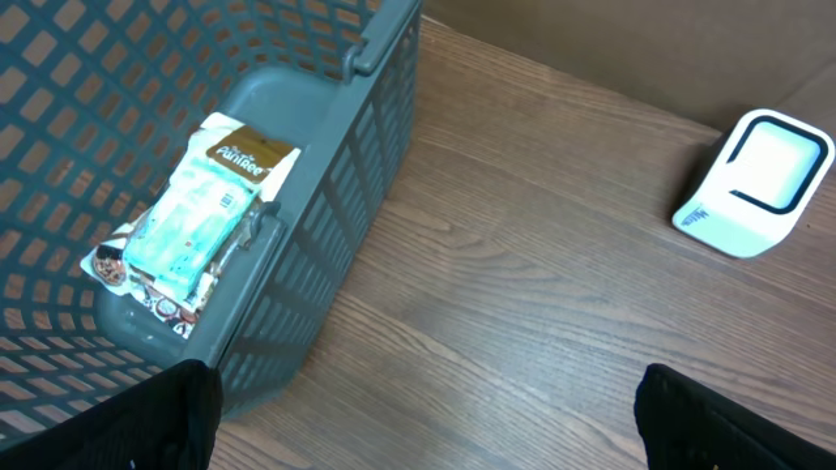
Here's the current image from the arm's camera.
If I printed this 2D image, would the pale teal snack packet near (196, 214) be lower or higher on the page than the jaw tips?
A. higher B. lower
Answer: A
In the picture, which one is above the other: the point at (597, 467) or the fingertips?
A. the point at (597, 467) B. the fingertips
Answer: B
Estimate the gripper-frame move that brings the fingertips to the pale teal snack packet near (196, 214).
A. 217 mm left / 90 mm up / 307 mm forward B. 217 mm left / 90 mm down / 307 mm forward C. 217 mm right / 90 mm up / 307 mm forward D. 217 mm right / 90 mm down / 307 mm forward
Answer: B
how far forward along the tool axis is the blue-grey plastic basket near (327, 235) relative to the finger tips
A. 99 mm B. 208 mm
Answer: B
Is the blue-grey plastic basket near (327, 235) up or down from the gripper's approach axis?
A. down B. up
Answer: A
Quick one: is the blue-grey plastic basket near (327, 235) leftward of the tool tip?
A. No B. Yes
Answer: B
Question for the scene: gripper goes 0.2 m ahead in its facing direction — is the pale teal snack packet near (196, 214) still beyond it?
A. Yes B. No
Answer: A
